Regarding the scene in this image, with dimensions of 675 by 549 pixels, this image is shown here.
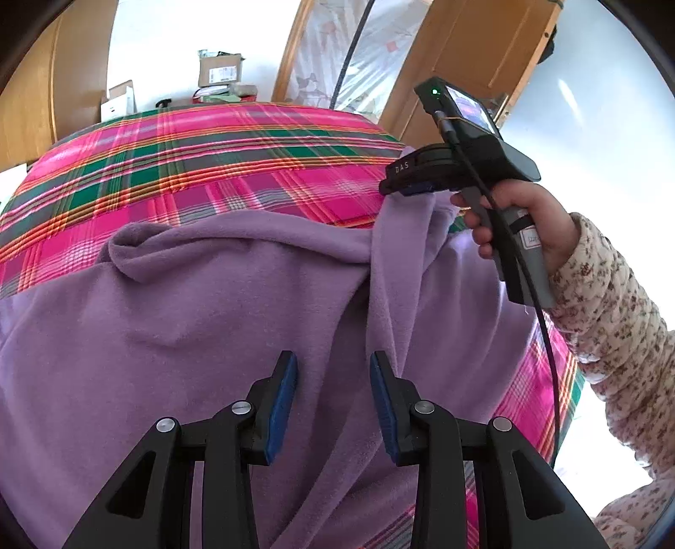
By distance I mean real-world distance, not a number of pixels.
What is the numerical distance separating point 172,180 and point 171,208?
52 millimetres

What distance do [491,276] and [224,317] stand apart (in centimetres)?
25.1

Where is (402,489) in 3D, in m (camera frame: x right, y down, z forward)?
(0.035, 0.105, 0.105)

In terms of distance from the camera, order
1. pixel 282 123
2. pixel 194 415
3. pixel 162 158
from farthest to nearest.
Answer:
pixel 282 123 > pixel 162 158 > pixel 194 415

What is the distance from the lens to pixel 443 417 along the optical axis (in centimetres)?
7.0

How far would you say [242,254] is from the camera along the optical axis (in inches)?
5.27

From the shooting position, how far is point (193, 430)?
6.7 centimetres

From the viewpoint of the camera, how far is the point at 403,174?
210mm

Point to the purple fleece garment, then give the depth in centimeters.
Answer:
(190, 338), 11.2 centimeters

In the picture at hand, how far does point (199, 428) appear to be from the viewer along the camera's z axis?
0.07 m

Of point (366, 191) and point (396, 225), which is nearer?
point (396, 225)

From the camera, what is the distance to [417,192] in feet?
0.74

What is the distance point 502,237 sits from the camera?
0.17 metres

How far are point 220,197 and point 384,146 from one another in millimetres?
354

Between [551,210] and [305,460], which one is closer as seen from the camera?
[305,460]

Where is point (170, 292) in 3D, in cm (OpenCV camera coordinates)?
(-8.9, 0.1, 11.9)

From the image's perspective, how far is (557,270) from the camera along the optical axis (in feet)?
0.48

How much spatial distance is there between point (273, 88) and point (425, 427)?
1516 millimetres
